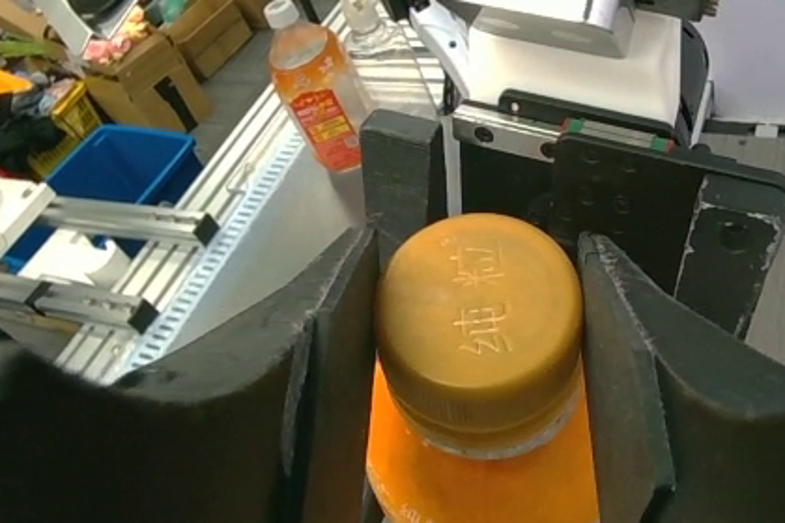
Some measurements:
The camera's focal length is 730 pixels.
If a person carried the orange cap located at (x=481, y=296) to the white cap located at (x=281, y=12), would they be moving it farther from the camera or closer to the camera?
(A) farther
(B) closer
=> A
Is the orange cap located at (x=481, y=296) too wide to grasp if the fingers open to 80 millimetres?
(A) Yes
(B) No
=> B
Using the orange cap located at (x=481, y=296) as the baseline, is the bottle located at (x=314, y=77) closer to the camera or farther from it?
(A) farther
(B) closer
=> A
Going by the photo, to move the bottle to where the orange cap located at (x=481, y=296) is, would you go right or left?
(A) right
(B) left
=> A
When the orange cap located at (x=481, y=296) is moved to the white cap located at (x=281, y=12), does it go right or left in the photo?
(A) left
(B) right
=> A
